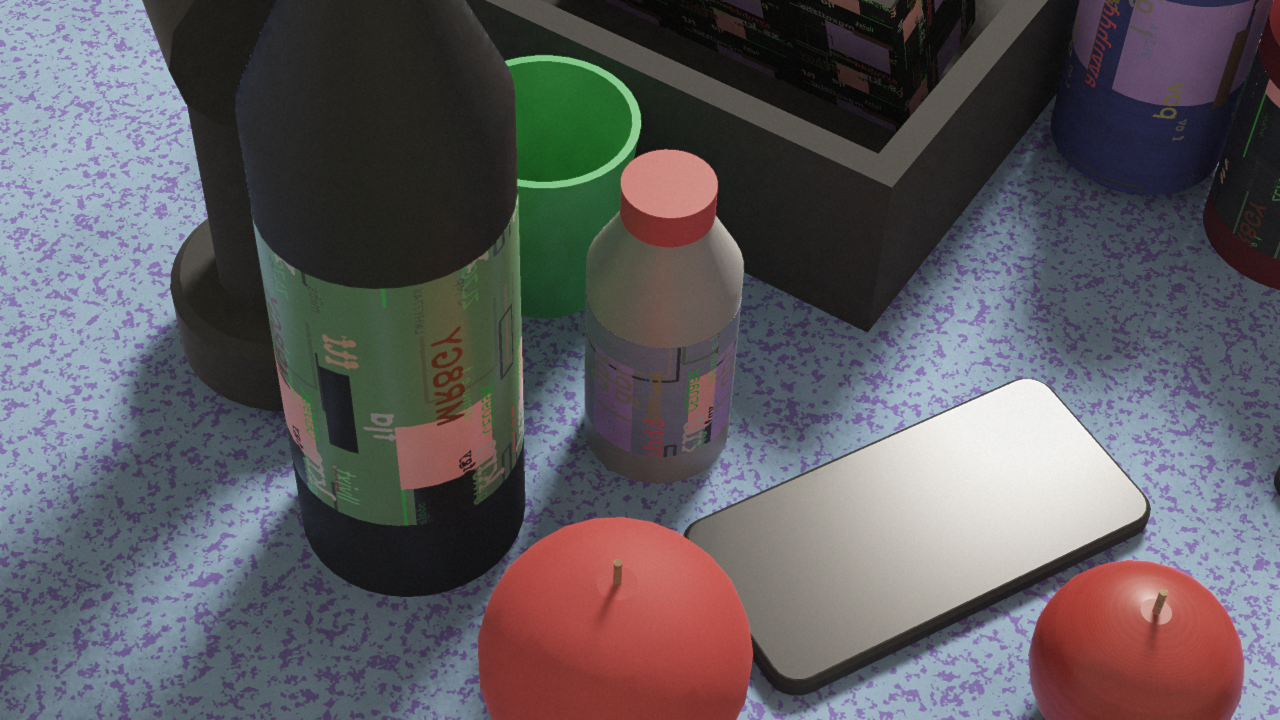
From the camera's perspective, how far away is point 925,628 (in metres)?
0.67

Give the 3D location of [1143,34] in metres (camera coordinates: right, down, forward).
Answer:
(0.183, -0.118, 0.747)

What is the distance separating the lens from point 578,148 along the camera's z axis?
2.485 feet

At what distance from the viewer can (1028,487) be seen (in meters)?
0.70

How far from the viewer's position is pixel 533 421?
72.7cm

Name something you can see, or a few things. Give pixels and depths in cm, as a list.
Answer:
- phone [918,532]: 69.0 cm

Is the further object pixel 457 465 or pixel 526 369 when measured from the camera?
pixel 526 369

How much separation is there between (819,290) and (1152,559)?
15.5 centimetres

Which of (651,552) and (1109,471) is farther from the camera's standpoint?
(1109,471)

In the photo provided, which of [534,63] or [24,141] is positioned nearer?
[534,63]

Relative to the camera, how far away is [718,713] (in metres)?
0.60

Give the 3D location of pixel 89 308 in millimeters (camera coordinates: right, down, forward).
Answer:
(-202, -19, 756)

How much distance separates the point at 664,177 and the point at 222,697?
0.706ft

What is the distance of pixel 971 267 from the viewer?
782 mm

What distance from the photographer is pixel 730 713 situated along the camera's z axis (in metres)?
0.60

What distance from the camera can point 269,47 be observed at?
1.754 ft

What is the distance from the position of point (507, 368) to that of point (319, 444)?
2.45 inches

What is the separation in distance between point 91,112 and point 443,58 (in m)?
0.34
